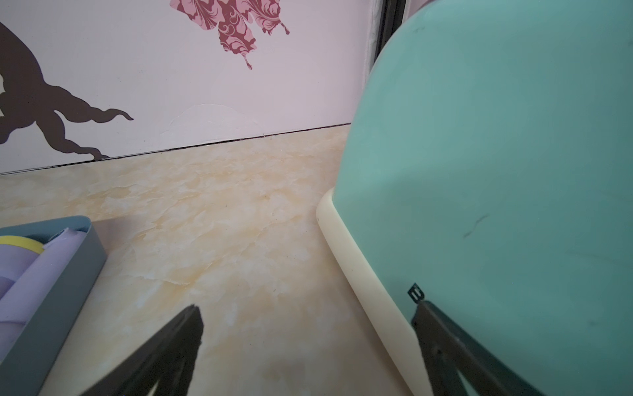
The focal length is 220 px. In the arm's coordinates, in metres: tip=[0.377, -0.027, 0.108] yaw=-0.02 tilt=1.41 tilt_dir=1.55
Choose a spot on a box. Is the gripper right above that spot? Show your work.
Box: at (69, 285)
Going straight down, the gripper lands at: (314, 394)
Offset right in the image ≈ -0.205 m
Offset up in the image ≈ 0.060 m
Image right, in the arm's axes = (cos(yaw), sin(yaw)) = (cos(-0.02), sin(-0.02)) = (1.000, -0.020)
Image up, in the arm's axes = (-sin(yaw), cos(yaw)) = (0.020, 1.000)
Move = offset right * image right + offset up * image up = -0.205 * (1.000, -0.020) + 0.060 * (0.020, 1.000) = (-0.204, 0.064) m
New position = tip + move = (0.377, -0.027) + (-0.204, 0.064) = (0.173, 0.037) m
Distance to move = sqrt((-0.204)^2 + 0.064^2) = 0.214 m
Lined up (within 0.02 m)? 0.214 >= 0.02, so no
